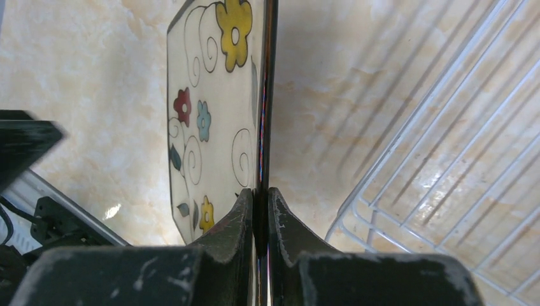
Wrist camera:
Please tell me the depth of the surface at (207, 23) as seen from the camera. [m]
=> 0.189
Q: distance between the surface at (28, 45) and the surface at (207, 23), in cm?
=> 32.6
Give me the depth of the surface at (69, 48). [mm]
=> 336
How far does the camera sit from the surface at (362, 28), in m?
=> 0.231
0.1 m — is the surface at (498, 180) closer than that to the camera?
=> No.
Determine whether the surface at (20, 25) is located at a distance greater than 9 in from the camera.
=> Yes.
